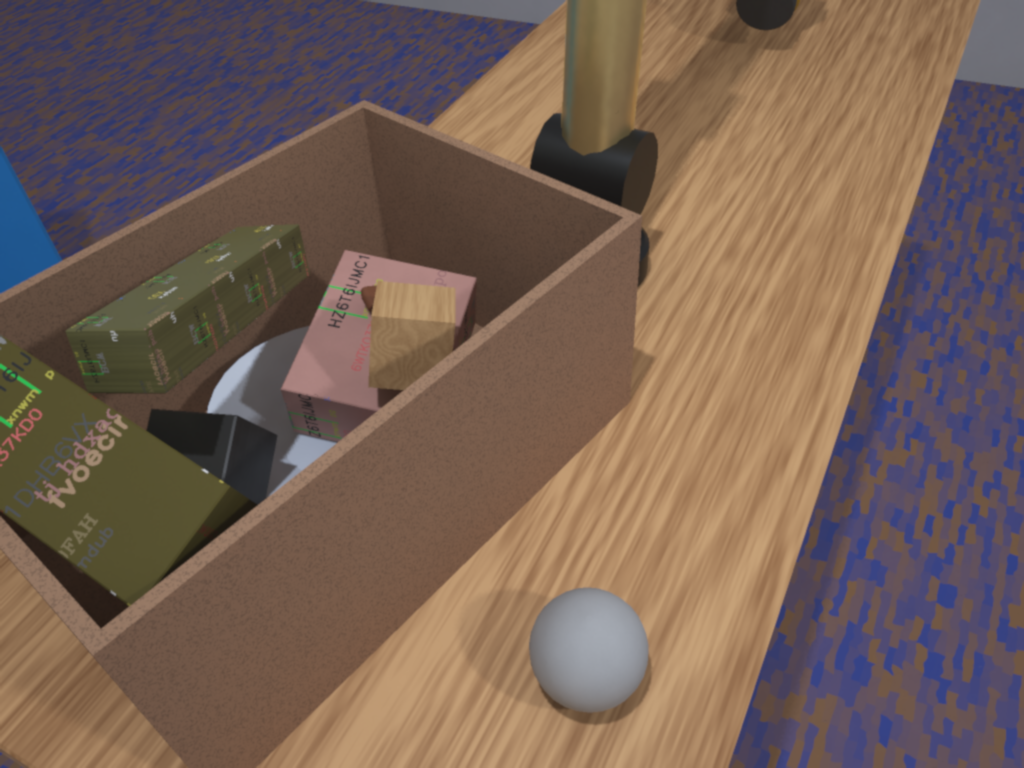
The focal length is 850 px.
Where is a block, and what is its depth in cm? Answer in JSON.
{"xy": [409, 332], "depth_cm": 51.5}
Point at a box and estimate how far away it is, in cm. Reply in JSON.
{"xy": [187, 311], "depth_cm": 45.2}
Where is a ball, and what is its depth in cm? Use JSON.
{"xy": [588, 649], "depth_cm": 44.7}
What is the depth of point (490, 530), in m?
0.57
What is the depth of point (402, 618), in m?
0.53
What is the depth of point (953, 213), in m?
2.38
